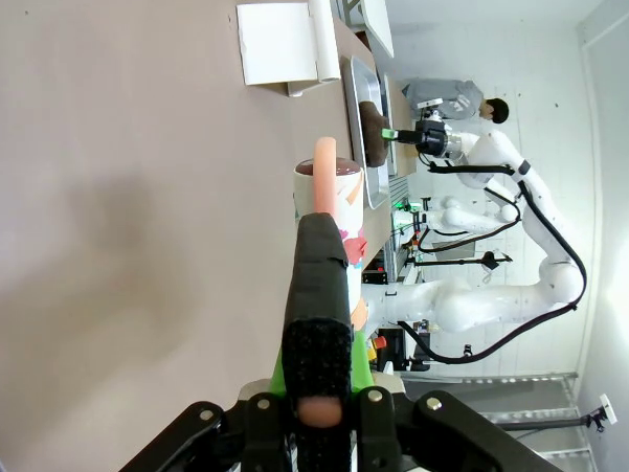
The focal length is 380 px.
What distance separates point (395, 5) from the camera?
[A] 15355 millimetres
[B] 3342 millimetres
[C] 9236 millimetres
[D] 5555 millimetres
B
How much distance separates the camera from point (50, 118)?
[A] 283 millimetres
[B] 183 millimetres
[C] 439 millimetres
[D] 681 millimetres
B
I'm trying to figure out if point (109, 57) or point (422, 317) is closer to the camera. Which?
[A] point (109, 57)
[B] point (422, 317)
A
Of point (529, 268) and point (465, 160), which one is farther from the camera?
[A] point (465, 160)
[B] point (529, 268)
B
